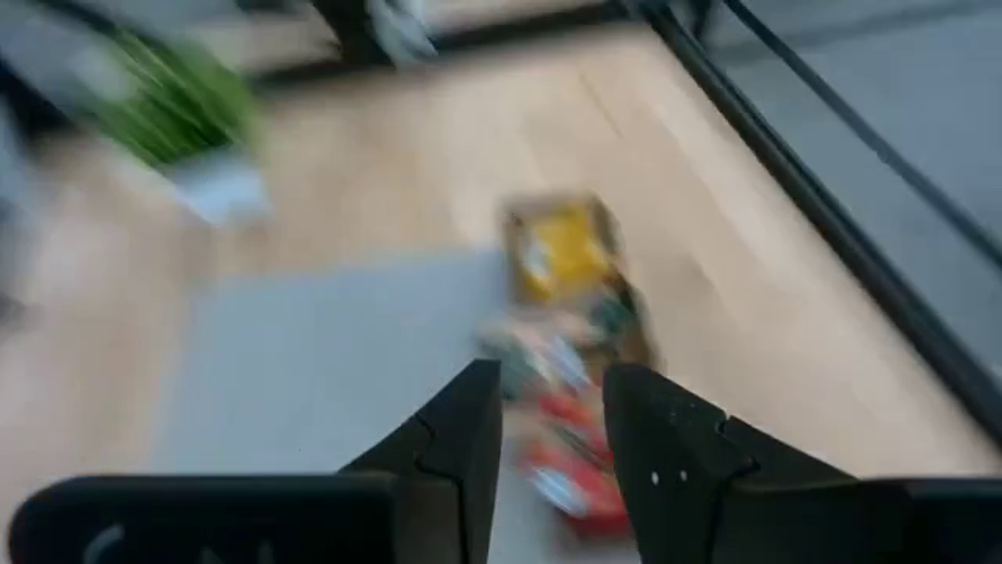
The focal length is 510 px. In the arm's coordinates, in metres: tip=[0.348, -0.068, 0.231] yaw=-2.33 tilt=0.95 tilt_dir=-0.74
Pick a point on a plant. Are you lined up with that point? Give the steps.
Plant: at (179, 118)
Spot straight below the gripper: (528, 536)
Error right in the picture ≈ -0.276 m
Error up in the picture ≈ 0.291 m
Picture right, in the arm's axes = (cos(yaw), sin(yaw)) = (cos(-2.33), sin(-2.33)) = (-0.688, -0.725)
Picture up, in the arm's axes = (-sin(yaw), cos(yaw)) = (0.725, -0.688)
Move = error right · picture right + error up · picture up = -0.276 · (-0.688, -0.725) + 0.291 · (0.725, -0.688) = (0.401, 0.000) m
Target = tip + move = (0.348, -0.068) + (0.401, 0.000) = (0.749, -0.068) m
Length of the move = √(0.401² + 0.000²) = 0.401 m
Lined up (within 0.02 m)? 0.401 ≥ 0.02, so no
